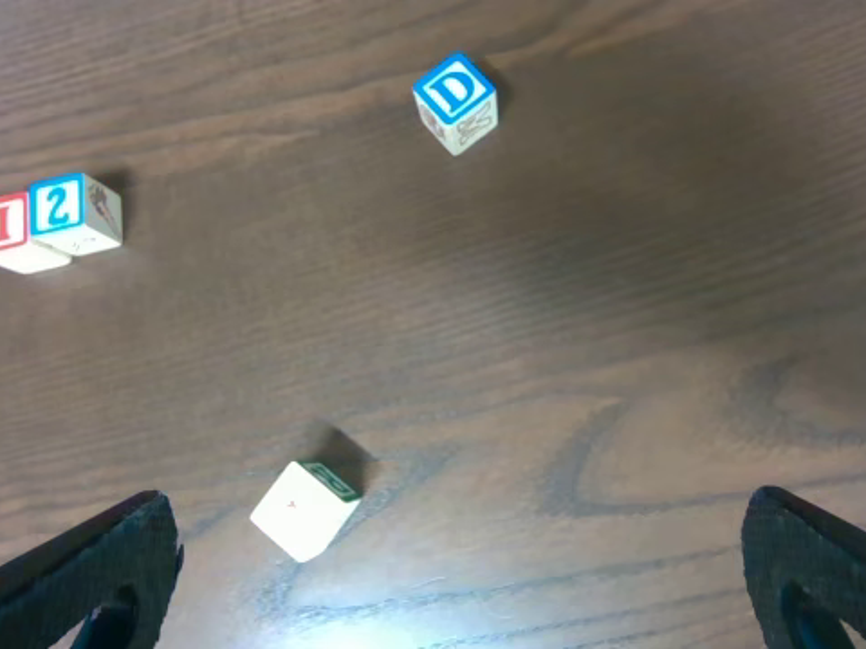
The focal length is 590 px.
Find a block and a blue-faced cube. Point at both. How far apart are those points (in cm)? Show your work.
Block: at (453, 92), depth ≈ 27.6 cm
Blue-faced cube: at (78, 210), depth ≈ 28.5 cm
Difference across the image ≈ 19.2 cm
Depth difference = 28.5 − 27.6 = 0.9 cm
Distance = √(difference across the image² + depth difference²) = √(19.2² + 0.9²) = 19.2 cm
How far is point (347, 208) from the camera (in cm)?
30.3
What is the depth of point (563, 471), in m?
0.26
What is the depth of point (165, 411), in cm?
29.1
